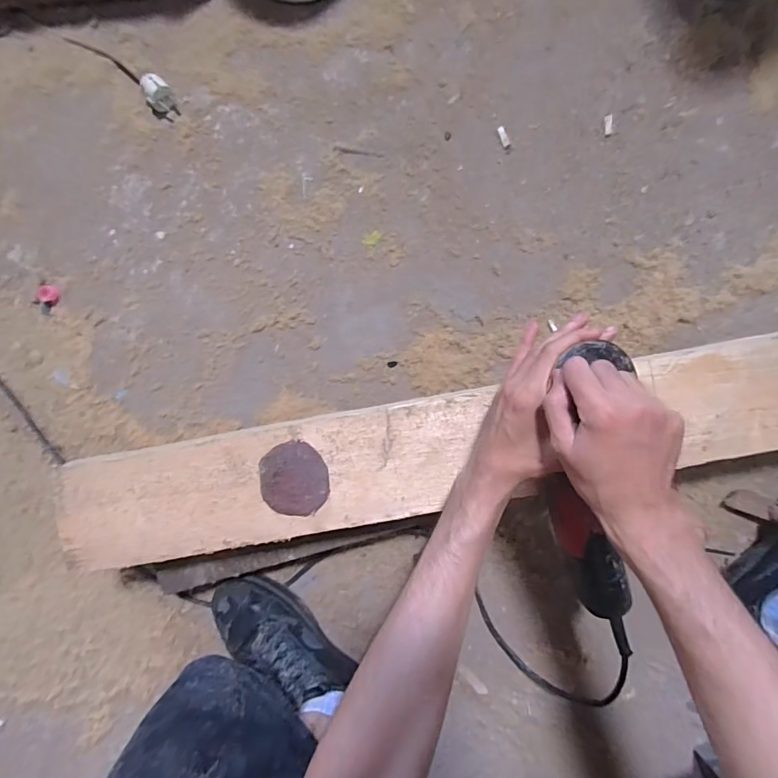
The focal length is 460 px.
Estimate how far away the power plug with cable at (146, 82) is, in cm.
67.0
